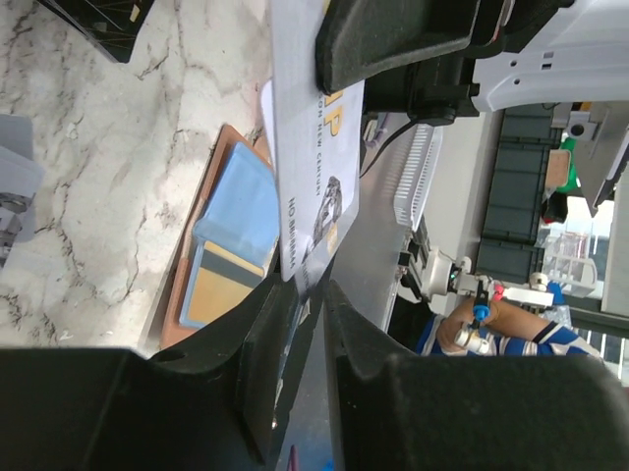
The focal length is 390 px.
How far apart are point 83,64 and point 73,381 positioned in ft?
0.65

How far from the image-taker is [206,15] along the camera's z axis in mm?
243

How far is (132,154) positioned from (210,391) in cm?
19.5

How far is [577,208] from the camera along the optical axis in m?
2.33

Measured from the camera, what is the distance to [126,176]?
211 millimetres

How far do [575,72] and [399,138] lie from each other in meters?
0.38

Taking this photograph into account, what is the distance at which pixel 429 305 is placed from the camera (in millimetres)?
1233

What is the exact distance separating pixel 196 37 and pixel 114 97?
7.4 centimetres

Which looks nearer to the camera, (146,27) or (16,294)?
(16,294)

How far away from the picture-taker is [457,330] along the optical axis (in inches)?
43.30

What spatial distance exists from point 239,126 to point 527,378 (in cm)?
28.8

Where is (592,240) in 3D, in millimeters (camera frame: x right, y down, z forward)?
(1630, 4, 2257)

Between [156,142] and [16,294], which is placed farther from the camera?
[156,142]

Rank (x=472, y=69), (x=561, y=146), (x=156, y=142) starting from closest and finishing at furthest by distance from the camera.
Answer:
(x=156, y=142), (x=472, y=69), (x=561, y=146)

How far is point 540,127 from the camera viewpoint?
2.35 metres

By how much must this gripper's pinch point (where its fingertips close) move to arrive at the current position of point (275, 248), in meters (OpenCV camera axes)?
(-0.033, -0.011, 0.219)

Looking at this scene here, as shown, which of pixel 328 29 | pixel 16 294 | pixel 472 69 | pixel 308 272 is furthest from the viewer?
pixel 472 69

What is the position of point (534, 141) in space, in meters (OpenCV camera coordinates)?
(1.331, -0.604, 2.339)

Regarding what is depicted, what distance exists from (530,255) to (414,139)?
5.602 feet

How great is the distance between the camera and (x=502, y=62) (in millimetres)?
380

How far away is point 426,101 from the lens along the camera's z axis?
432 mm

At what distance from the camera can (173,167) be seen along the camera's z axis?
240mm

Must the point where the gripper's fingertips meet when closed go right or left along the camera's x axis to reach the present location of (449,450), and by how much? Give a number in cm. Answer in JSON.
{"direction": "right", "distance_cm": 1.6}

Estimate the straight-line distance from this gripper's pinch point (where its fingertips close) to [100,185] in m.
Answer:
0.12

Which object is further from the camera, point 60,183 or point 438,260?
point 438,260

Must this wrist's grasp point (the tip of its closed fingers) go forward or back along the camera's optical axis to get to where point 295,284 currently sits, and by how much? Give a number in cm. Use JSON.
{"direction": "back", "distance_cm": 2.0}

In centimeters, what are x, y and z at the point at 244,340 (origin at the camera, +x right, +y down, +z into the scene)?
(-1.6, 2.2, 8.5)
